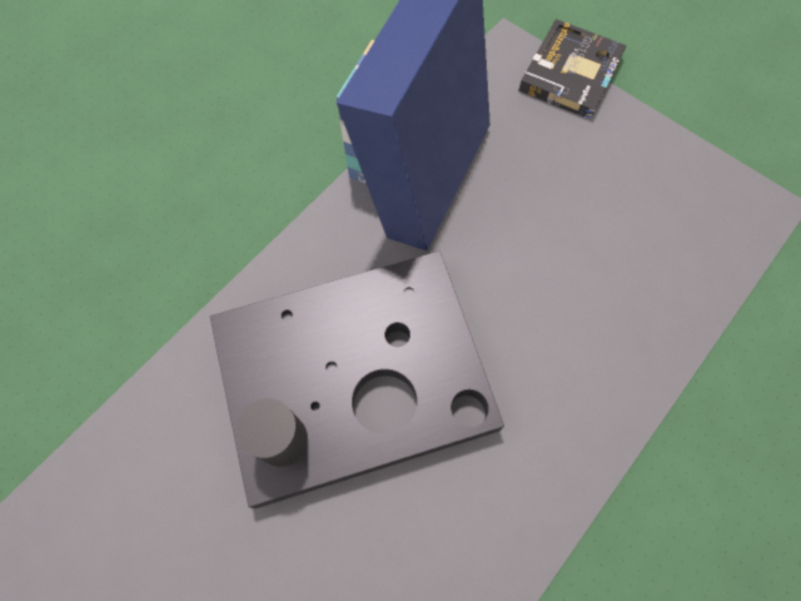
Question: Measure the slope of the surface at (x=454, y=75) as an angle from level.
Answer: 79 deg

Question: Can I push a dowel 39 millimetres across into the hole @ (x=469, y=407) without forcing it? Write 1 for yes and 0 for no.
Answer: 0

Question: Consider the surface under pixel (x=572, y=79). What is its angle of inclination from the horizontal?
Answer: 1 deg

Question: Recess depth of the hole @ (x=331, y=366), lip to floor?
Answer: 6 millimetres

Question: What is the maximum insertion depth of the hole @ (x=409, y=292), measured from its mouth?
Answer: 3 millimetres

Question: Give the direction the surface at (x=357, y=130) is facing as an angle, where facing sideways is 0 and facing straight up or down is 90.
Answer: 0 deg

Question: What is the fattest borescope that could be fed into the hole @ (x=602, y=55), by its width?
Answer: 13 millimetres

